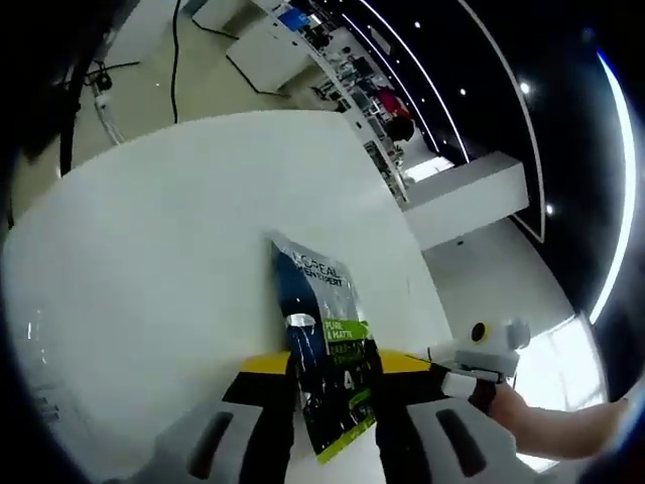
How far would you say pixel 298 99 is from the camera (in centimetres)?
277.5

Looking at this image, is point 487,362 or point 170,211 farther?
point 487,362

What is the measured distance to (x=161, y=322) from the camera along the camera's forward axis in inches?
2.64

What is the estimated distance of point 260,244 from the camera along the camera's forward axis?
140mm

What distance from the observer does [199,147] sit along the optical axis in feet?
0.37

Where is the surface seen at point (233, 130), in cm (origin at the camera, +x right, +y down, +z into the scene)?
(-8.9, -11.2, 15.2)

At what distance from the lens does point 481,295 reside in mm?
2437

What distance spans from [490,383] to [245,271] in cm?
23.6

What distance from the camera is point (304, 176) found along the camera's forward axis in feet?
0.79

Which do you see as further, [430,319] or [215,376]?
[430,319]

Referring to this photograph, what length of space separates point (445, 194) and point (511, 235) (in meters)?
1.70

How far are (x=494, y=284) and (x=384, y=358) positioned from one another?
3275 millimetres

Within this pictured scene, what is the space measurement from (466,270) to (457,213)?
1004 millimetres

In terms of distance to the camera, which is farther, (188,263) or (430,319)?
(430,319)

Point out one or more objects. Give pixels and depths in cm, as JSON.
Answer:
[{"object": "white table", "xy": [151, 222], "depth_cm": 7.6}, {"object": "pillar", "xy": [474, 197], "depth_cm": 223.6}]

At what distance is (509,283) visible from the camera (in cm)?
222.9

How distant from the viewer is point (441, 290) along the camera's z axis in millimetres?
2905

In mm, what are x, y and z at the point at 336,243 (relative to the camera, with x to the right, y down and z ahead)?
(4, -14, 244)
